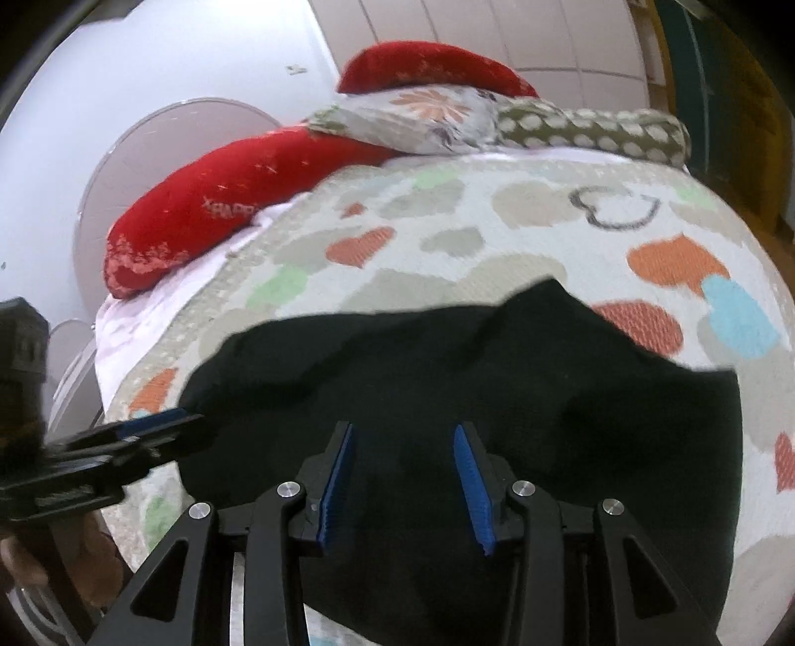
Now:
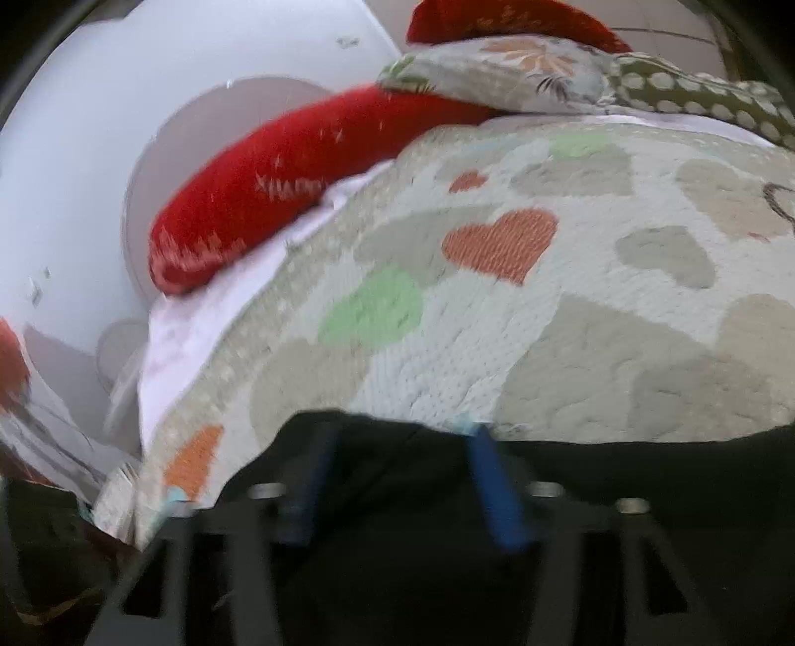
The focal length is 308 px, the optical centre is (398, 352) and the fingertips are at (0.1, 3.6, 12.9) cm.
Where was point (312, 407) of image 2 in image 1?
[242, 331]
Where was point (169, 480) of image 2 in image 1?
[134, 407]
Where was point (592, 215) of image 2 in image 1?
[418, 227]
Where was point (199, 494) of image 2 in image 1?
[159, 408]
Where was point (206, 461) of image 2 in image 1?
[166, 388]
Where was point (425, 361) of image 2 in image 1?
[302, 306]
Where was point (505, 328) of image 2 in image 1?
[344, 286]
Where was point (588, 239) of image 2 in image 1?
[409, 240]
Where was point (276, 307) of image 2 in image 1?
[217, 294]
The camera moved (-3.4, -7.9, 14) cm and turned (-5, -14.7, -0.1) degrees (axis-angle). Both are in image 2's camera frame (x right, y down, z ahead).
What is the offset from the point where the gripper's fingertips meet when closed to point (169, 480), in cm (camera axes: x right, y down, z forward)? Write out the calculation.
In image 1: (134, 407)
Lens distortion: too large to triangulate
Depth ≈ 21.7 cm
Right of the camera ≈ -22.2 cm
Down from the camera ≈ 12.3 cm
Offset = (right, down, depth) - fingertips = (-22.2, 12.3, 21.7) - (0.1, 3.6, 12.9) = (-22.3, 8.7, 8.8) cm
Between the fingers? no
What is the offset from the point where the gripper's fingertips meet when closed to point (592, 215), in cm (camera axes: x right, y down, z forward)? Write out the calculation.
In image 1: (418, 227)
Lens distortion: too large to triangulate
Depth ≈ 17.6 cm
Right of the camera ≈ 14.2 cm
Down from the camera ≈ -10.1 cm
Offset = (right, down, depth) - fingertips = (14.2, -10.1, 17.6) - (0.1, 3.6, 12.9) = (14.1, -13.7, 4.7) cm
Between the fingers? no
